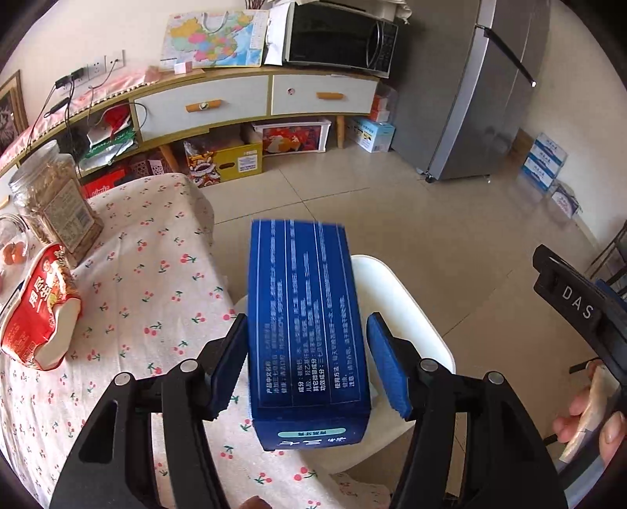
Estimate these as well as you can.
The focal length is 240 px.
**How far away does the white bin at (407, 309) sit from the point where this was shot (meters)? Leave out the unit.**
0.296

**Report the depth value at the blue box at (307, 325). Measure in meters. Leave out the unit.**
0.104

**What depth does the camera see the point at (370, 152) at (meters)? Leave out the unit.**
1.111

